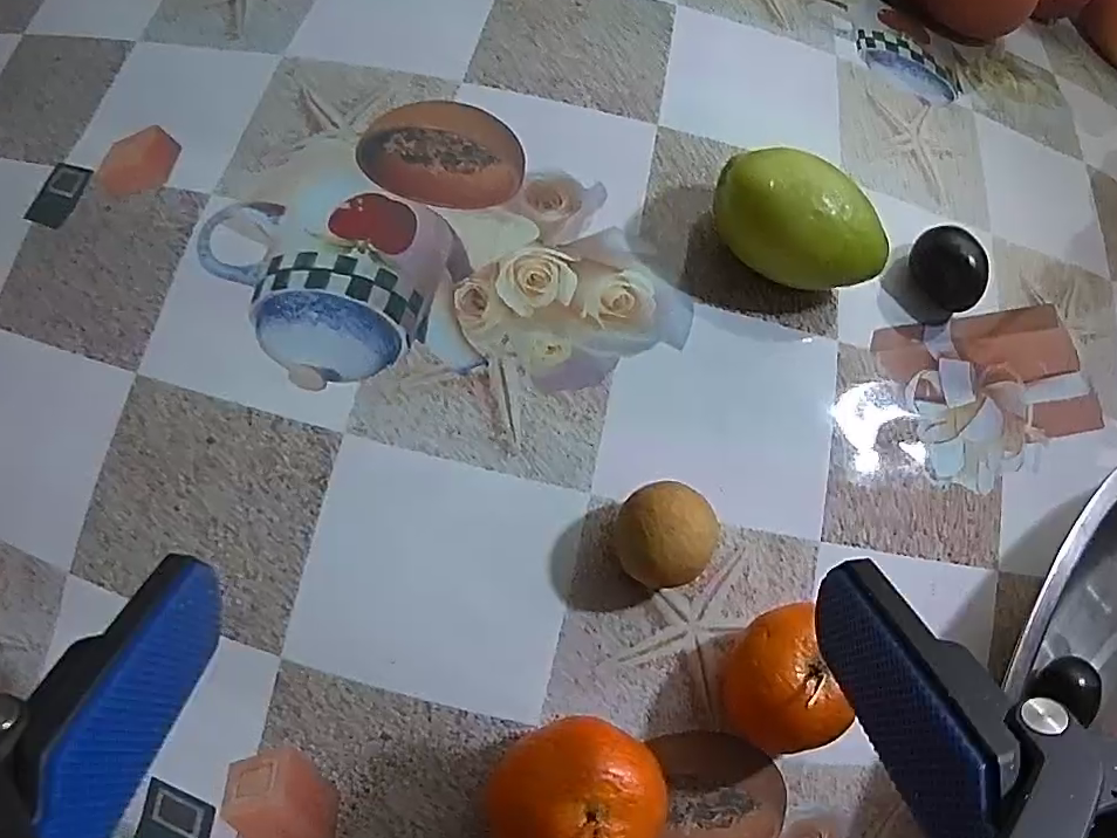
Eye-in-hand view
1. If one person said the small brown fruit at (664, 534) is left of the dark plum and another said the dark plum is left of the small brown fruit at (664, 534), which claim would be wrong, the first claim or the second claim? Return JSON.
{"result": "the second claim"}
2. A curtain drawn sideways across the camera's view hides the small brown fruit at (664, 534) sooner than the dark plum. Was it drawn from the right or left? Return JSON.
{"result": "left"}
